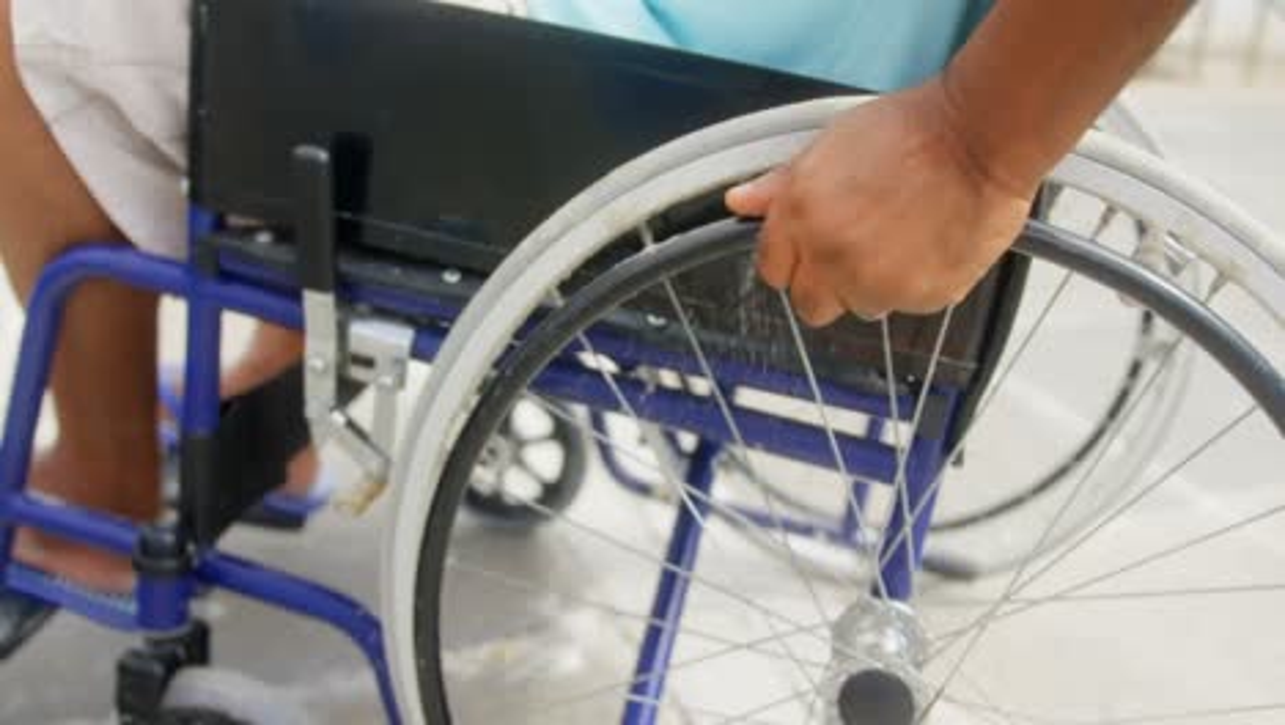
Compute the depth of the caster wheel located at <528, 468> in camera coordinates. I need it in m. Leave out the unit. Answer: 2.36
